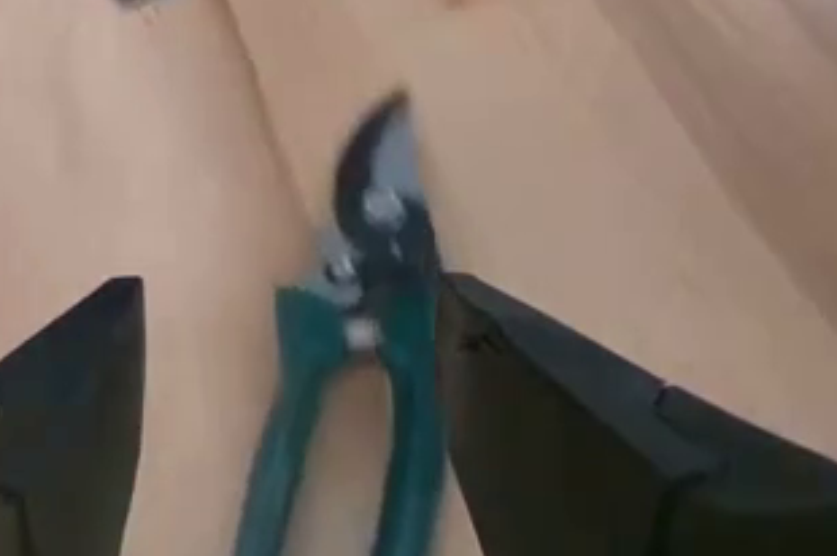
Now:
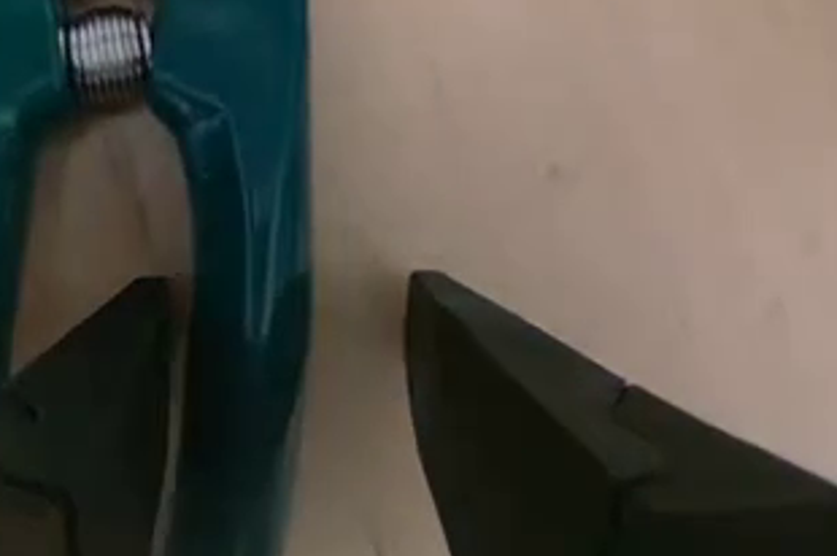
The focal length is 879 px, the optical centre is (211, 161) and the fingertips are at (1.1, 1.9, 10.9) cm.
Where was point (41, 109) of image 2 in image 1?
[329, 363]
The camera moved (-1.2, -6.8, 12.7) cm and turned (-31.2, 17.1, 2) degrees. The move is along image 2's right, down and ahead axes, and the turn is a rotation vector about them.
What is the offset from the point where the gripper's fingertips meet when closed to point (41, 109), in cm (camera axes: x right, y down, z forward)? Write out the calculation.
Match in image 1: (329, 363)
Lens distortion: small
Corrected for the turn = (329, 363) rotated by (31.2, -17.1, -2) degrees = (56, -133)
Disparity in y = -133 - 109 = -242 px
Pixels from centre = -133 - 161 = -294 px
Depth = (focal length · move down - pixels from centre · move ahead) / disparity = (879 · (-6.8) - (-294) · 12.7) / (-242) = (-5977.2 - (-3733.8)) / (-242) = -2243.4 / (-242) = 9.3 cm
Right of the camera = (x - centre x) · depth / focal length = (41 - 211) · 9.3 / 879 = -1.8 cm
Down from the camera = (y - centre y) · depth / focal length = (109 - 161) · 9.3 / 879 = -0.6 cm
Offset = (right, down, depth) - fingertips = (-1.8, -0.6, 9.3) - (1.1, 1.9, 10.9) = (-2.9, -2.5, -1.6) cm
Would closing now pinch that exact spot? no
